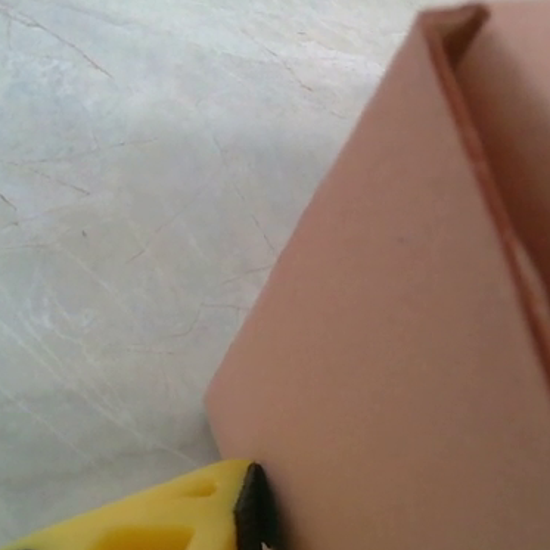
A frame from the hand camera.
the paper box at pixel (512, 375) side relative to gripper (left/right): right
